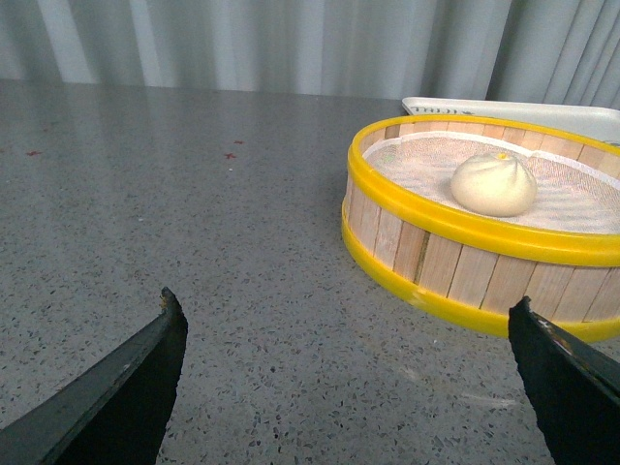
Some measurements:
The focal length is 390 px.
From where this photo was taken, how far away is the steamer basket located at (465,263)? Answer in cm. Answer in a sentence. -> The steamer basket located at (465,263) is at a depth of 20.1 centimetres.
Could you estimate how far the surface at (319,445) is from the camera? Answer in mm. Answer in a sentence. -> The surface at (319,445) appears at a camera distance of 158 millimetres.
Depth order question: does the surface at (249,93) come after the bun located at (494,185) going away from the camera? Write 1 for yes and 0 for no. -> 1
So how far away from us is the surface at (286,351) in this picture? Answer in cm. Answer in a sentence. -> In camera coordinates, the surface at (286,351) has a depth of 19.9 centimetres.
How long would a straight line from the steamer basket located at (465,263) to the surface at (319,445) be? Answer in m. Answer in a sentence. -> As the crow flies, the steamer basket located at (465,263) to the surface at (319,445) is 0.114 metres.
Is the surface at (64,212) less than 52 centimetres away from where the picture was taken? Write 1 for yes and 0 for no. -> 1
